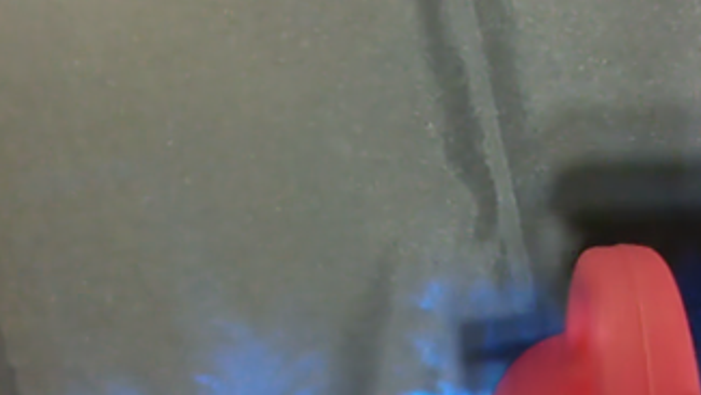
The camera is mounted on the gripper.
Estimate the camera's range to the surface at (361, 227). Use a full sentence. As far as I can tell, the surface at (361, 227) is 39.5cm from the camera.
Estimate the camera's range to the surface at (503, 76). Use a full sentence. As far as I can tell, the surface at (503, 76) is 37.6cm from the camera.
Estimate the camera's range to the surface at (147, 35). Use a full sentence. As far as I can tell, the surface at (147, 35) is 39.8cm from the camera.
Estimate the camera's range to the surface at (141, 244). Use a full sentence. As far as I can tell, the surface at (141, 244) is 41.2cm from the camera.
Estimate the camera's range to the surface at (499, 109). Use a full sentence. As far as I can tell, the surface at (499, 109) is 37.9cm from the camera.
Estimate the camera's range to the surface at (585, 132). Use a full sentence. As far as I can tell, the surface at (585, 132) is 37.5cm from the camera.
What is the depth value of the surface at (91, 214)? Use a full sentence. The surface at (91, 214) lies at roughly 41.4cm from the camera.
